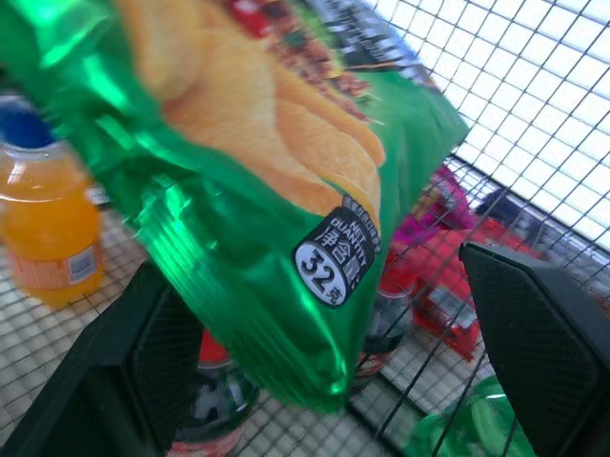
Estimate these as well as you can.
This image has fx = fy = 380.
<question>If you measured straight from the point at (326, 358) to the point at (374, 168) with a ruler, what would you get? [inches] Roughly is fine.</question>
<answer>2 inches.</answer>
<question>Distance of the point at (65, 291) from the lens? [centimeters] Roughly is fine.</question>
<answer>27 centimeters.</answer>
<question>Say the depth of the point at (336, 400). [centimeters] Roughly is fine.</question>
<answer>7 centimeters.</answer>
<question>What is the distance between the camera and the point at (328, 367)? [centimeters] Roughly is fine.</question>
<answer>7 centimeters.</answer>
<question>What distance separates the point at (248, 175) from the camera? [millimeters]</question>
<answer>67 millimeters.</answer>
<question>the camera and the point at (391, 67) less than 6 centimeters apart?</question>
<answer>Nope.</answer>
